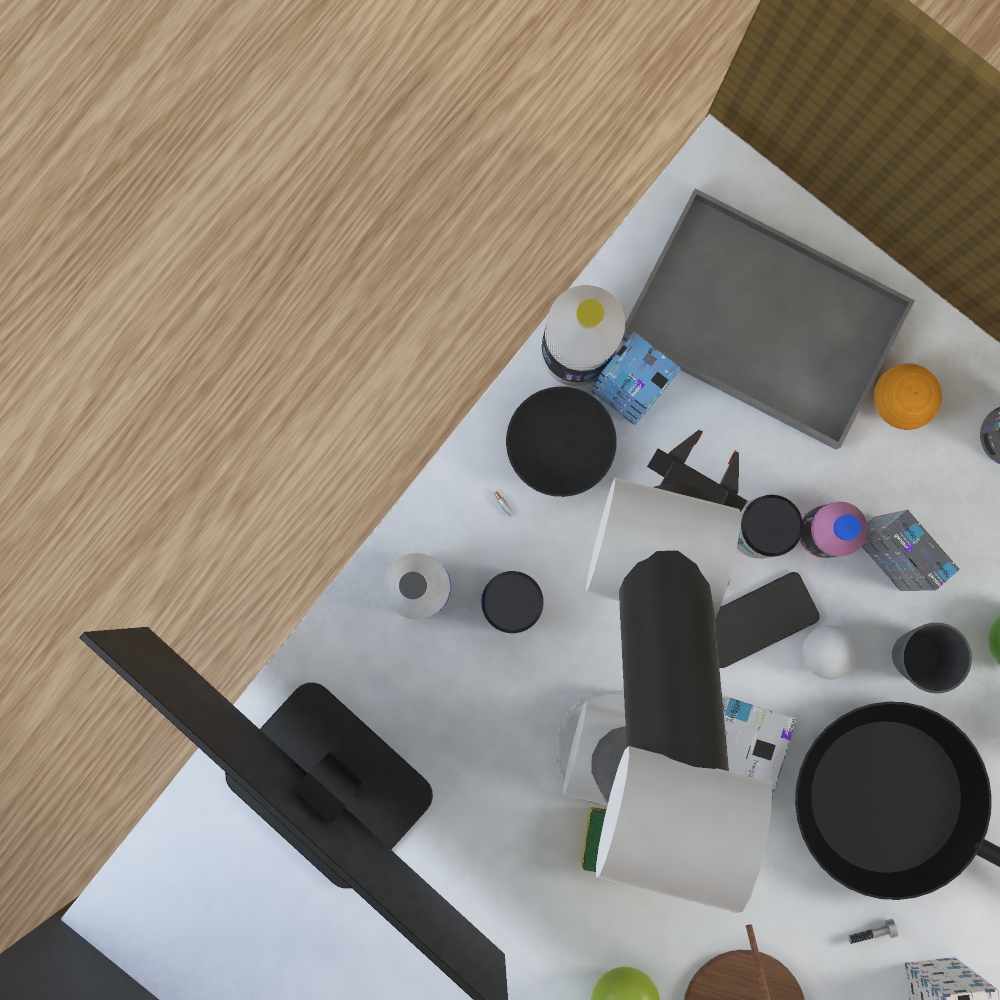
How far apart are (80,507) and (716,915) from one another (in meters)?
1.422

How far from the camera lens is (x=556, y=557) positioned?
7.568 ft

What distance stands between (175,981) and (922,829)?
3.084 feet

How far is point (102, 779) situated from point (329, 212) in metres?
1.048

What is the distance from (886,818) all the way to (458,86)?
1.555 metres

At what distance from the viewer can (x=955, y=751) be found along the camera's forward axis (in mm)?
2281

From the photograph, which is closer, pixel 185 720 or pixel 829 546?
pixel 185 720

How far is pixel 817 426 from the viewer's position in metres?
2.316

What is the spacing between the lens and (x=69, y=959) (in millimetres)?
2167

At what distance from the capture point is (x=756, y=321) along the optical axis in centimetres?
232.3

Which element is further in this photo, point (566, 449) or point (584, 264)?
point (584, 264)

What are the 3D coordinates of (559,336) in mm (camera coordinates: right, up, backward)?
(67, 183, -2072)

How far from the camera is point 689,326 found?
7.616ft

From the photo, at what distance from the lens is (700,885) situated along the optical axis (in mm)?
1457

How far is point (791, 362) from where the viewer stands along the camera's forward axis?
2.320 meters

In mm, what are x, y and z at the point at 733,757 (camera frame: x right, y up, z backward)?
(287, -316, -2273)

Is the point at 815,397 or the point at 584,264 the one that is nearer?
the point at 815,397

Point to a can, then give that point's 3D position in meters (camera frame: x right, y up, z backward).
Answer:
[512,602], at (0.015, -0.122, -2.193)
